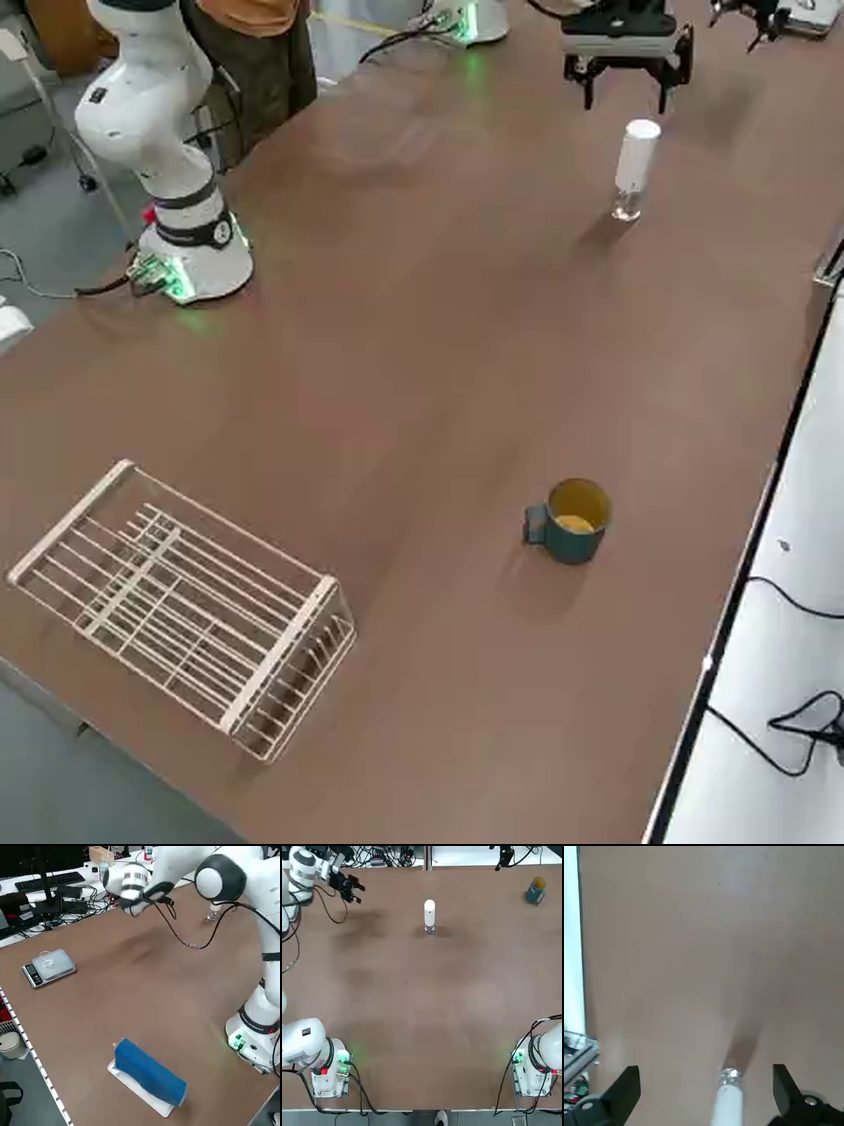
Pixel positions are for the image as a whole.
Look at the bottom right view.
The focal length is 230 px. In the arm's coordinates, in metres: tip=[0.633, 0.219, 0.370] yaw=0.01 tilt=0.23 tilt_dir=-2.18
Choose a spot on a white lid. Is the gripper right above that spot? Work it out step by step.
White lid: pixel (725, 1109)
Spot straight below the gripper: (739, 963)
Error right in the image ≈ -0.014 m
Error up in the image ≈ -0.270 m
Image right, in the arm's axes = (cos(yaw), sin(yaw)) = (cos(0.01), sin(0.01)) = (1.000, 0.010)
Image up, in the arm's axes = (-sin(yaw), cos(yaw)) = (-0.010, 1.000)
Move = error right × image right + error up × image up = -0.014 × (1.000, 0.010) + (-0.270) × (-0.010, 1.000) = (-0.011, -0.270) m
New position = tip + move = (0.633, 0.219) + (-0.011, -0.270) = (0.622, -0.051) m
Distance to move = √((-0.011)² + (-0.270)²) = 0.270 m
Lined up (within 0.02 m)? 0.270 ≥ 0.02, so no
